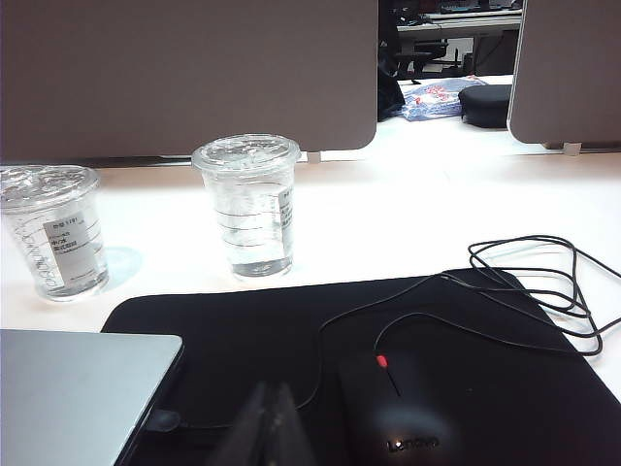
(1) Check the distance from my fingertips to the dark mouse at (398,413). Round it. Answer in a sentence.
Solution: The dark mouse at (398,413) lies roughly 17cm from the fingertips.
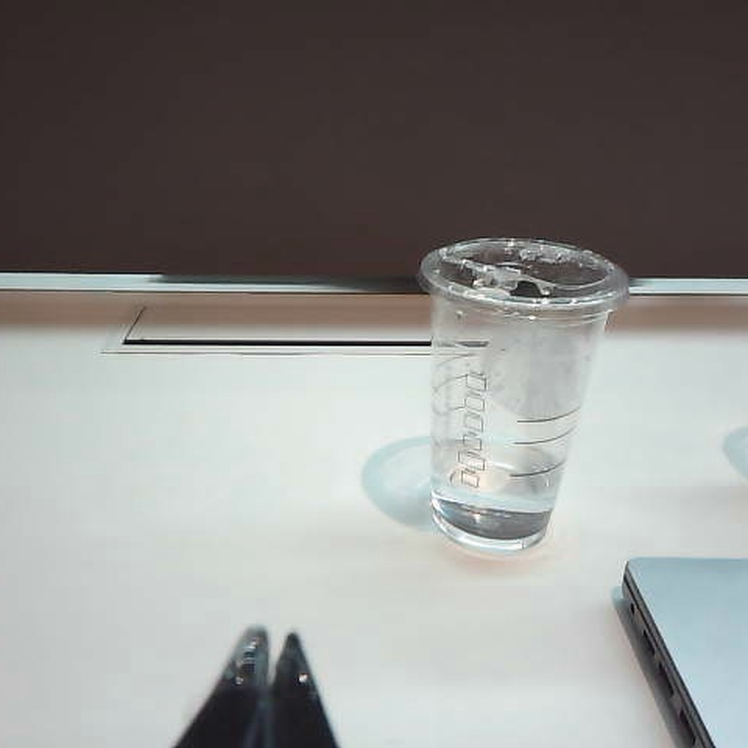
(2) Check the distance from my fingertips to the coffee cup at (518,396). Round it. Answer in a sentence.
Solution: The coffee cup at (518,396) lies roughly 25cm from the fingertips.
